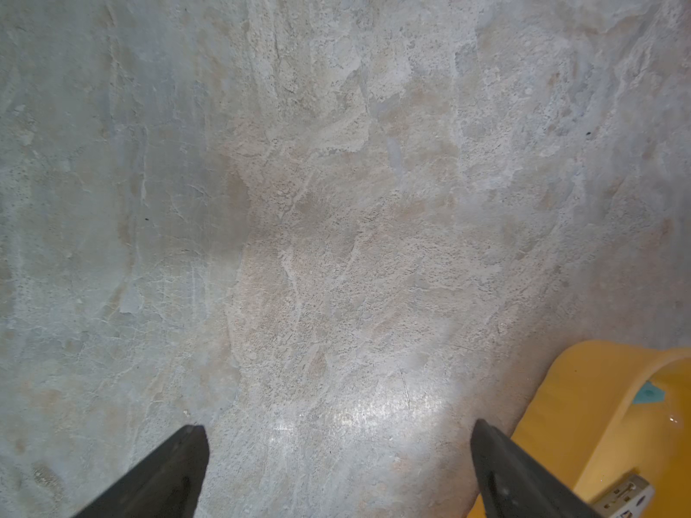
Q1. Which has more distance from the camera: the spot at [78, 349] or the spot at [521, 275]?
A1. the spot at [521, 275]

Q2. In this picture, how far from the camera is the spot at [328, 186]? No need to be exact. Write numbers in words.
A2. two hundred millimetres

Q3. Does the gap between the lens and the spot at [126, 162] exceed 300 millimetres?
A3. no

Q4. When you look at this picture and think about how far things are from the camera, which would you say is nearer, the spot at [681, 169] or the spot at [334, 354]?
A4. the spot at [334, 354]

